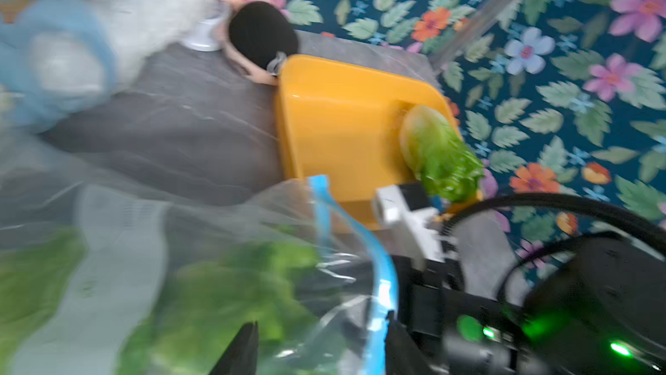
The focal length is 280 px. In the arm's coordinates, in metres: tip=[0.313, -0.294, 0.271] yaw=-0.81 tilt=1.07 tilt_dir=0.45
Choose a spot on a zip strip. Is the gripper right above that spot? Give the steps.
Zip strip: at (381, 306)
Where the gripper would land: (206, 346)
Offset right in the picture ≈ 0.072 m
Offset up in the picture ≈ 0.019 m
Picture right, in the arm's axes = (cos(yaw), sin(yaw)) = (cos(-0.81), sin(-0.81)) = (0.689, -0.724)
Picture up, in the arm's axes = (-sin(yaw), cos(yaw)) = (0.724, 0.689)
Move = offset right × picture right + offset up × picture up = 0.072 × (0.689, -0.724) + 0.019 × (0.724, 0.689) = (0.063, -0.039) m
Goal = tip + move = (0.313, -0.294) + (0.063, -0.039) = (0.376, -0.333) m
Length of the move = √(0.063² + (-0.039)²) = 0.074 m
Lined up (within 0.02 m)? 0.074 ≥ 0.02, so no
